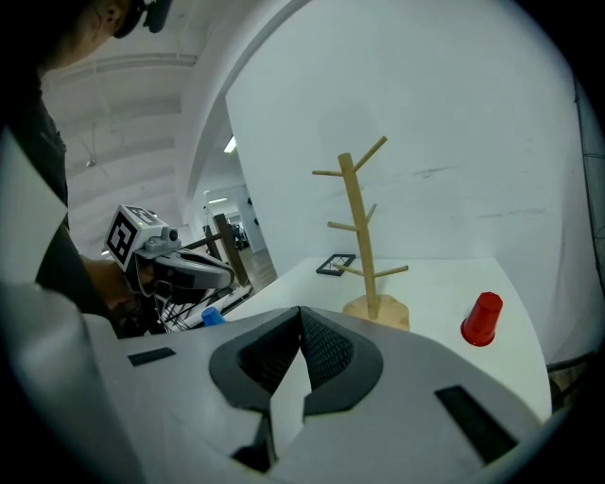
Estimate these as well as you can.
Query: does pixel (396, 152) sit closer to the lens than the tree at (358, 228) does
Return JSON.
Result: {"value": false}
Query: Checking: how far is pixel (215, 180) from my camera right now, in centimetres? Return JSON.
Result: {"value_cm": 380.9}
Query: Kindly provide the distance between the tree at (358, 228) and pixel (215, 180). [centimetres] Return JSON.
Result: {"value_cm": 487.5}
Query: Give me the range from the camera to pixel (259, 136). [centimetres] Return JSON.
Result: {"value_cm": 71.4}
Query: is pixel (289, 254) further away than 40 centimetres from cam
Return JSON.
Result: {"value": true}
